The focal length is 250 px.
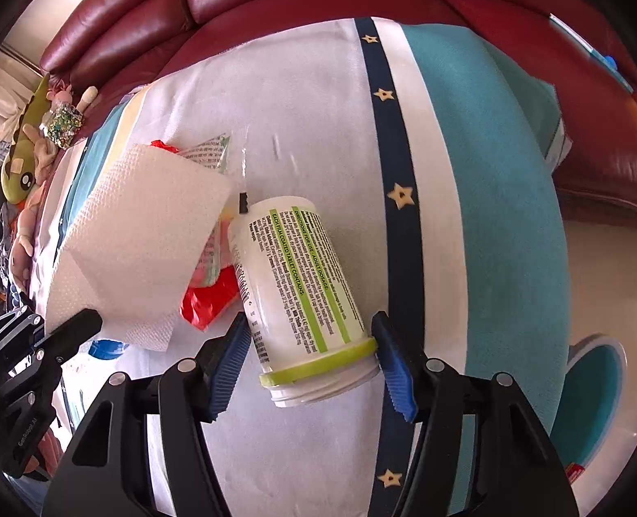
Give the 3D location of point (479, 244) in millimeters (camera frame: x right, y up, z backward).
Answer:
(94, 8, -125)

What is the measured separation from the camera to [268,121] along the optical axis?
17.6cm

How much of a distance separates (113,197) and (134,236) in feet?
0.084

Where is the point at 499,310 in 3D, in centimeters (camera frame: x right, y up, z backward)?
(10.5, -3.0, -11.5)

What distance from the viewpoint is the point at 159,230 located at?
98mm

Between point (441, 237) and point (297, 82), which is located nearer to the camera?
point (441, 237)

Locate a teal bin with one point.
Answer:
(593, 400)

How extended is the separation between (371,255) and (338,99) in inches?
4.90

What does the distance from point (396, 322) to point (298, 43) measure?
28.1 cm

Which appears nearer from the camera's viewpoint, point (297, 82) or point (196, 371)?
point (196, 371)

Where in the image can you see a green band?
(319, 363)

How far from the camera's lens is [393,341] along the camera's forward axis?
0.088 metres

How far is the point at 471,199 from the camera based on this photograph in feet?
0.426

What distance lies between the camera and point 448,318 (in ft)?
0.403

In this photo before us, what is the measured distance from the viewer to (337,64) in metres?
0.174

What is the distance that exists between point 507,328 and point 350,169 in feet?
0.455

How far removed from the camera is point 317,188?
0.154 meters

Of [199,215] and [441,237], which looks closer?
[199,215]

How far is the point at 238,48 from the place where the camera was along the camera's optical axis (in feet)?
0.730
